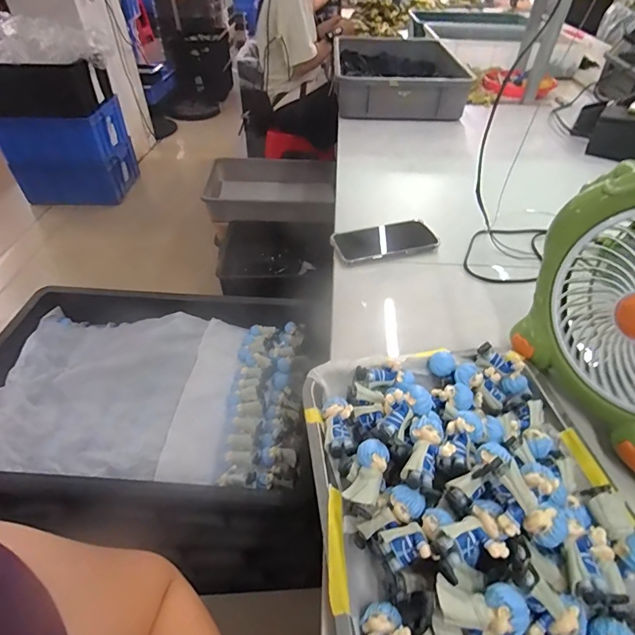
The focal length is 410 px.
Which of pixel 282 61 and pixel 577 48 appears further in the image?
pixel 282 61

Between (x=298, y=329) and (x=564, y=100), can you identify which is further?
(x=564, y=100)

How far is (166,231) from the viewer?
2.176 metres

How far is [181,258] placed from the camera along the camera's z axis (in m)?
2.203

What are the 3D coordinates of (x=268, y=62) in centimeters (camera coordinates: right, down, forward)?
(-19.0, -98.5, 156.8)

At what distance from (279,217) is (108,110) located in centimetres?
134.0

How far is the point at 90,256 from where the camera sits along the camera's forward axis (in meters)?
2.157

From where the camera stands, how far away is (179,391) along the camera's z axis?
2.319 feet

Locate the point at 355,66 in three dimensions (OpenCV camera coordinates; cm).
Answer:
(12.4, -81.3, 131.5)

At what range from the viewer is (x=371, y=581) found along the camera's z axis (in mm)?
320

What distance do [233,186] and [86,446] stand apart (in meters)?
1.221

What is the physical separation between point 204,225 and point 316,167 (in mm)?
768

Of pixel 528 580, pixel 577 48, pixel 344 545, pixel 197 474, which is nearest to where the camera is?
pixel 528 580

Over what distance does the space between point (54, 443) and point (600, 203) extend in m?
0.806

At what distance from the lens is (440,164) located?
2.837 feet

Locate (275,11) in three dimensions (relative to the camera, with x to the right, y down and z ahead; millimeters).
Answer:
(-150, -1087, 1439)

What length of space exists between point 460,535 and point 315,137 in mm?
1860

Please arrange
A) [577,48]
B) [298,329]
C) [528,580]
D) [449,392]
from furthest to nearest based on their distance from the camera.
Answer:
[577,48]
[298,329]
[449,392]
[528,580]

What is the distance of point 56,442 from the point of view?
2.161ft

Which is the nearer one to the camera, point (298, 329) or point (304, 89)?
point (298, 329)

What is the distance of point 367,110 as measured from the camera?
1.028m

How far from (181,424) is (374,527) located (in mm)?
436

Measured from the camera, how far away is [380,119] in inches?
40.72
